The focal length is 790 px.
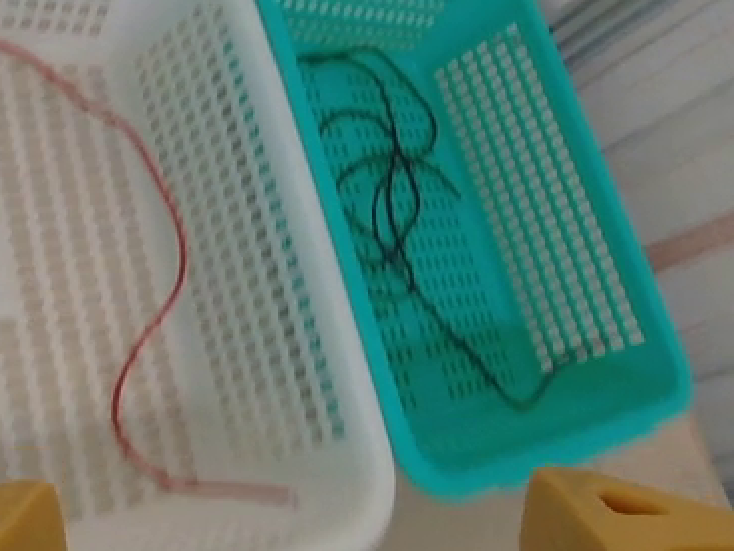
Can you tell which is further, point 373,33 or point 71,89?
point 373,33

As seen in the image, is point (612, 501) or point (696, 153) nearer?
point (612, 501)

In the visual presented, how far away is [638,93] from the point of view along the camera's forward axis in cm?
79.4

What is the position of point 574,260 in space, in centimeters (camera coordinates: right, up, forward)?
(14.6, 1.2, 58.0)

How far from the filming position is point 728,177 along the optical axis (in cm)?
74.4

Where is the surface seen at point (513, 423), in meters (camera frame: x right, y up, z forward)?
(0.091, -0.092, 0.514)

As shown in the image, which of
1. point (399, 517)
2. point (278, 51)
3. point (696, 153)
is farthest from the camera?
point (696, 153)

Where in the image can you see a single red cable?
[181,258]

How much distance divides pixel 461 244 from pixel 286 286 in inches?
9.54

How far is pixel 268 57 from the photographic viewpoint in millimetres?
407

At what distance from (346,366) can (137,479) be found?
12.3 centimetres

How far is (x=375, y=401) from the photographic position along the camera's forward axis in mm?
372

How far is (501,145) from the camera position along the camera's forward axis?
611 millimetres

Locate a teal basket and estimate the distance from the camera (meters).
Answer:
[650,387], 0.541 meters

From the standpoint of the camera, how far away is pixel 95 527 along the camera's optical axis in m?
0.37

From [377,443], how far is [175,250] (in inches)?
6.36

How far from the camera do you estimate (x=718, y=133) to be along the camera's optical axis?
29.29 inches

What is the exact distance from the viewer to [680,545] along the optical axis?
3.02 inches

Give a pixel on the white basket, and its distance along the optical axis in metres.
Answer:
(308, 537), 0.336 metres

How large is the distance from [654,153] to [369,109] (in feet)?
1.12
